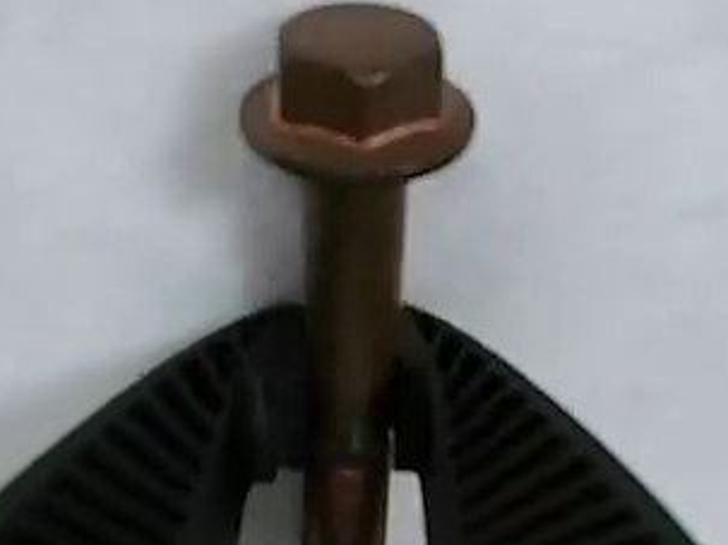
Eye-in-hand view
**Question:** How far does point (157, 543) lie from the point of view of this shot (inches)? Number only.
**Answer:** 3.8

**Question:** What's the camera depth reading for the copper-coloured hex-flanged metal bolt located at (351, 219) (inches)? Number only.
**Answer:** 4.2

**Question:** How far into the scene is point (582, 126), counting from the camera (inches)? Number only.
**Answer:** 4.7

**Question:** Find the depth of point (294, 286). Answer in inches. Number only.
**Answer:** 4.7

